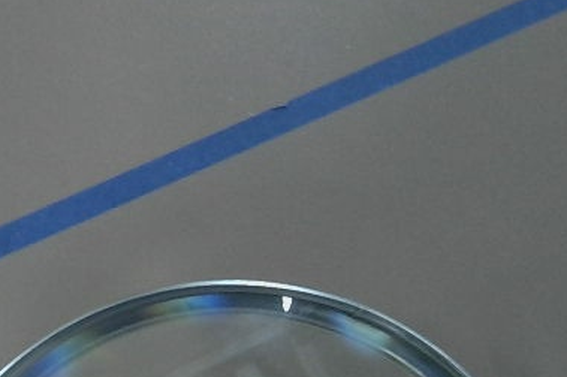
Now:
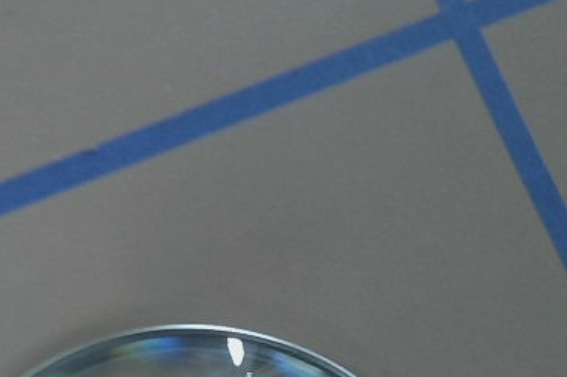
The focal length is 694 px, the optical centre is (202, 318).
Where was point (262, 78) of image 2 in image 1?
[431, 36]
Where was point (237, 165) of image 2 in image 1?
[413, 116]
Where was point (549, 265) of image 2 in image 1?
out of view
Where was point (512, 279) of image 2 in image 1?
out of view
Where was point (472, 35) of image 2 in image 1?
out of view
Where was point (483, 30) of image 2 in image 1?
out of view
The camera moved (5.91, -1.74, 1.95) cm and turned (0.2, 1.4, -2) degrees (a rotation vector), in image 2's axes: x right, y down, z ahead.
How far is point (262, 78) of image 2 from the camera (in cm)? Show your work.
Match in image 1: (431, 36)
Lens distortion: small
Corrected for the turn = (431, 36) rotated by (-0.2, -1.4, 2) degrees = (422, 49)
Shift in x = 422 - 262 = 160 px
Pixels from centre = 422 - 202 = 220 px
Depth = (focal length * move right - pixels from centre * move ahead) / shift = (694 * 5.91 - 220 * 1.95) / 160 = (4101.54 - 429) / 160 = 3672.54 / 160 = 23.0 cm
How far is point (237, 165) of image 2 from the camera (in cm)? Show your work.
Match in image 1: (413, 116)
Lens distortion: small
Corrected for the turn = (413, 116) rotated by (-0.2, -1.4, 2) degrees = (401, 127)
Shift in x = 401 - 237 = 164 px
Pixels from centre = 401 - 202 = 199 px
Depth = (focal length * move right - pixels from centre * move ahead) / shift = (694 * 5.91 - 199 * 1.95) / 164 = (4101.54 - 388.05) / 164 = 3713.49 / 164 = 22.6 cm
